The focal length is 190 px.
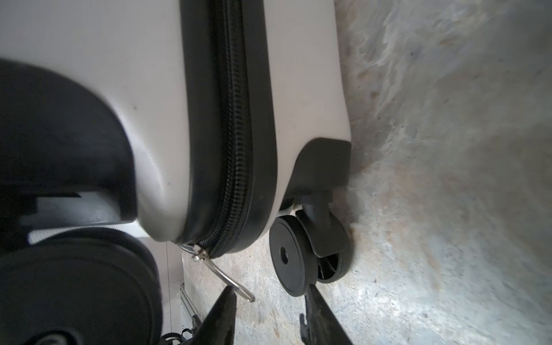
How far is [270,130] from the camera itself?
87 mm

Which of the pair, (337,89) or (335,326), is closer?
(335,326)

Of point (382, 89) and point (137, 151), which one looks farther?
point (382, 89)

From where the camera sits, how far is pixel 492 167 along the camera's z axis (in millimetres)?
91

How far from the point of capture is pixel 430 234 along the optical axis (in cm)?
11.1

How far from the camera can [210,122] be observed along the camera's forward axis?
78mm

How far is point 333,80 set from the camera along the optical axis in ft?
0.397

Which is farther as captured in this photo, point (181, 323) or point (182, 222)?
point (181, 323)

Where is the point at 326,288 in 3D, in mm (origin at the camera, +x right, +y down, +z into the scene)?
(55, 87, 174)

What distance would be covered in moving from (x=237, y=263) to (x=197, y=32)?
0.307m

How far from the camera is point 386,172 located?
12.9 cm

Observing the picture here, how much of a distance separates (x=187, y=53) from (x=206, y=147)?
3.5cm

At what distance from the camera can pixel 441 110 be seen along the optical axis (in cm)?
10.5

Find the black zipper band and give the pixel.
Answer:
(233,134)

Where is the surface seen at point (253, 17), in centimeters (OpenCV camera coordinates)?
(-0.6, -7.0, 8.5)

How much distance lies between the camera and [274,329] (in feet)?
0.797

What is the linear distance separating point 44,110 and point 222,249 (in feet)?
0.250

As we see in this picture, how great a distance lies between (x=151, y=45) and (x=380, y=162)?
5.45 inches
